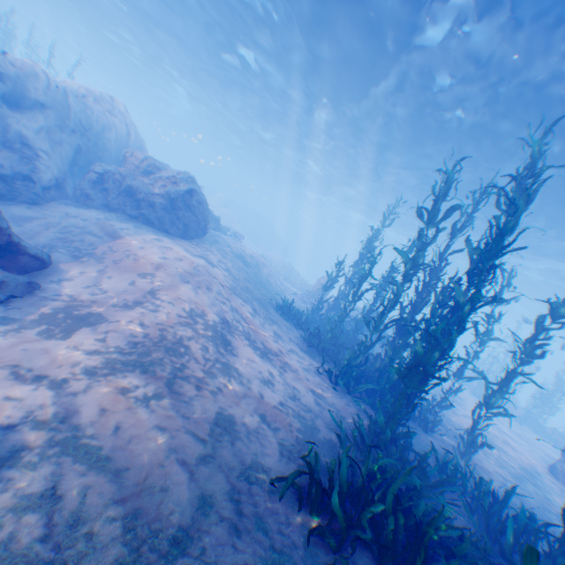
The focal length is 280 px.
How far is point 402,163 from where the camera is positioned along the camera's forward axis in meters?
21.3

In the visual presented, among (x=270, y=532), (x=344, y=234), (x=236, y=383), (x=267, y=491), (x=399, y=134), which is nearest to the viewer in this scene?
(x=270, y=532)

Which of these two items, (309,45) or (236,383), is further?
(309,45)

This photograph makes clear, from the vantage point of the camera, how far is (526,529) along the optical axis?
499 cm

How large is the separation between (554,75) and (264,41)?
14.2 meters

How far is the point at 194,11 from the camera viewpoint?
56.5 feet

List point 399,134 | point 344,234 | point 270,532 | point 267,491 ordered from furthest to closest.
point 344,234, point 399,134, point 267,491, point 270,532

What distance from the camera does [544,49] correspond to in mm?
9438

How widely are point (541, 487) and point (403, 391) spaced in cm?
816

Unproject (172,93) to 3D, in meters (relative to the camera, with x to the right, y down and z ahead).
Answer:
(-13.20, -22.75, 33.94)

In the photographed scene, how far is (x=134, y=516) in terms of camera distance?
2.84 meters

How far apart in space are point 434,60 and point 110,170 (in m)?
14.3

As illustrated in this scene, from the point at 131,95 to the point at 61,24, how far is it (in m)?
14.7

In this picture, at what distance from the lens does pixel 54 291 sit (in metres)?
6.24

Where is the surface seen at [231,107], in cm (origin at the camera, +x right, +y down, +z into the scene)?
(-510, -1761, 2839)

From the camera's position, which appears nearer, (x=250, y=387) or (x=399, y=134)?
(x=250, y=387)

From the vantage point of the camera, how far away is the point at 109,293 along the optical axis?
6457 millimetres

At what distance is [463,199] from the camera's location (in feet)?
70.2

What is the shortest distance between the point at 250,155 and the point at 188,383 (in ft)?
142

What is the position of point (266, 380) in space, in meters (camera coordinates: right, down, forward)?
(-0.36, 2.15, 6.16)

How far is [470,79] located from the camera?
11844 millimetres

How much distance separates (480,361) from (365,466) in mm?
30662

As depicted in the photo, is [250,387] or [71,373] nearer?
[71,373]
